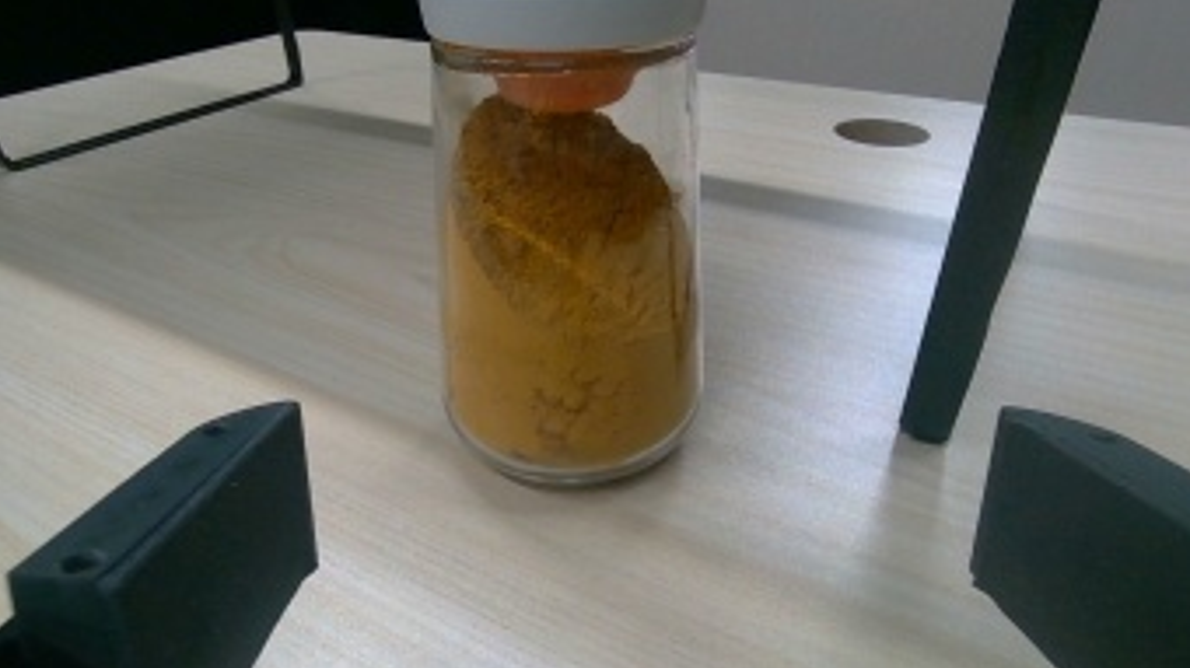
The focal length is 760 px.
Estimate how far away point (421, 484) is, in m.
0.185
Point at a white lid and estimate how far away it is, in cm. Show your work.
Pixel: (530, 5)
Endpoints: (421, 6), (701, 6)
Apparent size = 701 - 421 = 280 px
True size ≈ 5.2 cm
Depth = focal length × true size / apparent size = 760 × 5.2 / 280 = 14.1 cm
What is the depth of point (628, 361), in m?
0.167
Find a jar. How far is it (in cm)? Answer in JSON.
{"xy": [561, 106], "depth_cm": 14.2}
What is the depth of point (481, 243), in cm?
15.7
